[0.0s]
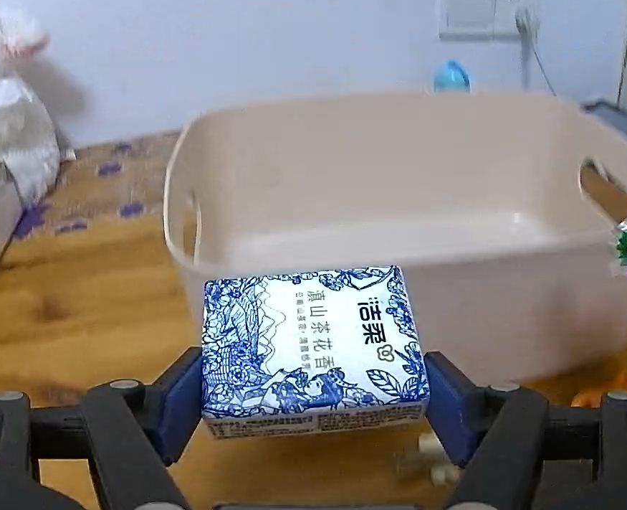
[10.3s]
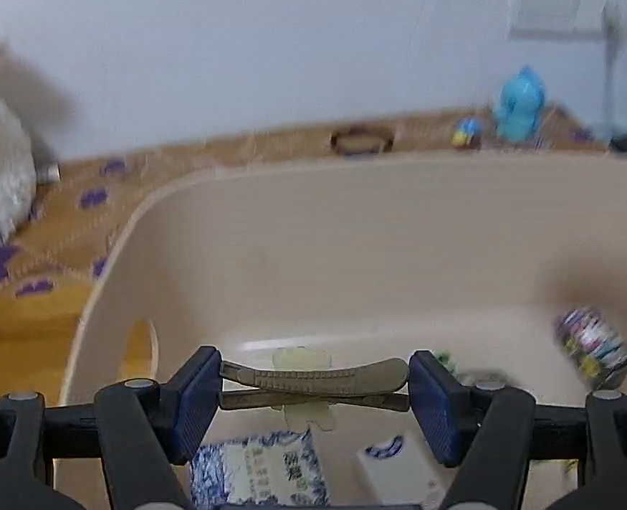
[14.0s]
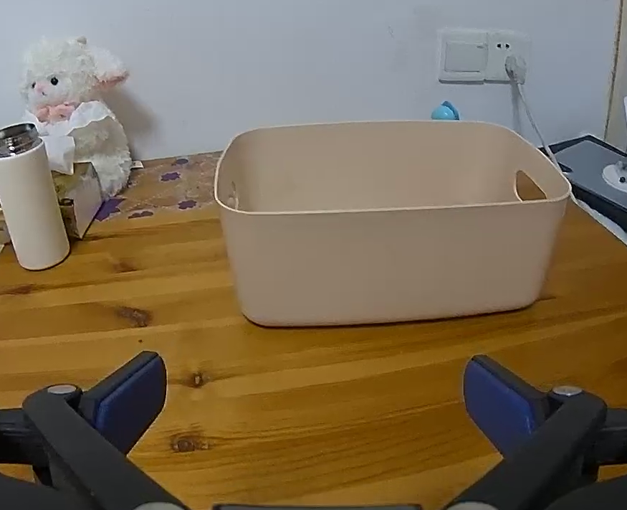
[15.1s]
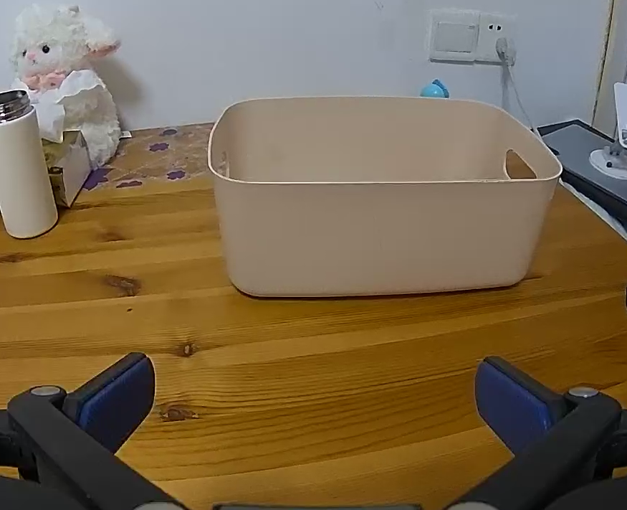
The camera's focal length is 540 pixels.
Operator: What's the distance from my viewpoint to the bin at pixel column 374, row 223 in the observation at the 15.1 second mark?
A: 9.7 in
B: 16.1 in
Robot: B
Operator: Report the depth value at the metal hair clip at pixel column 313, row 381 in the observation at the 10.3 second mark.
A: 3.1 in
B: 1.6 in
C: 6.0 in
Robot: C
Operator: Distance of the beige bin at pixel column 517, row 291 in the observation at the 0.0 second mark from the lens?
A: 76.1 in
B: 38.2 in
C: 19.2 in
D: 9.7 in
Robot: D
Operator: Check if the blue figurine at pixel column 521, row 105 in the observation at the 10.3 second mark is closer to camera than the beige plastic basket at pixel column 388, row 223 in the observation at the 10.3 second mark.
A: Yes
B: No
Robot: B
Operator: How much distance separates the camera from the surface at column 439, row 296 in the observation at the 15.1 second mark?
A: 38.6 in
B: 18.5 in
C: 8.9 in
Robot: B
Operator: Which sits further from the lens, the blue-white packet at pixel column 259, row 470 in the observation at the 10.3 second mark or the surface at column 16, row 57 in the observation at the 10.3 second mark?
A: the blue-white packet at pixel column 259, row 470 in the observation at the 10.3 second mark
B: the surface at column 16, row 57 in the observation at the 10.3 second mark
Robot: B
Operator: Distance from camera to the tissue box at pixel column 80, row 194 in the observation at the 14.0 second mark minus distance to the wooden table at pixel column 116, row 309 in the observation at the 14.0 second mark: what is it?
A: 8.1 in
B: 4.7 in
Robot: B
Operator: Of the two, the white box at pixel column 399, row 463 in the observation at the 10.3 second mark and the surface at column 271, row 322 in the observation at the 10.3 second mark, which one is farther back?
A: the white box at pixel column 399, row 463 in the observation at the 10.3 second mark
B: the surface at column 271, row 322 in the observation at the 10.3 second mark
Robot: B
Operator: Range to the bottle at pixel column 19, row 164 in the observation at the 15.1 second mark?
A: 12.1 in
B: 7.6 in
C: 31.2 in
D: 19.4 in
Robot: D
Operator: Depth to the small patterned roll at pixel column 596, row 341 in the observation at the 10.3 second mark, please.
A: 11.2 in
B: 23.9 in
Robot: A
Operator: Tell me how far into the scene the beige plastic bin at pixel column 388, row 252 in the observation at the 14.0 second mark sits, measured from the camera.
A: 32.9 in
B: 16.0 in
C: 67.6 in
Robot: B
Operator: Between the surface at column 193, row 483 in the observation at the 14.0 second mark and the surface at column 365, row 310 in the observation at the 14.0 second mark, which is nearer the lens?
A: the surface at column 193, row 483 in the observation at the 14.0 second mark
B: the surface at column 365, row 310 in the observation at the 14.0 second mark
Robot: A
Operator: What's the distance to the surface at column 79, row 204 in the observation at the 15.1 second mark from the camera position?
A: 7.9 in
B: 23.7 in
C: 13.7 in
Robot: B
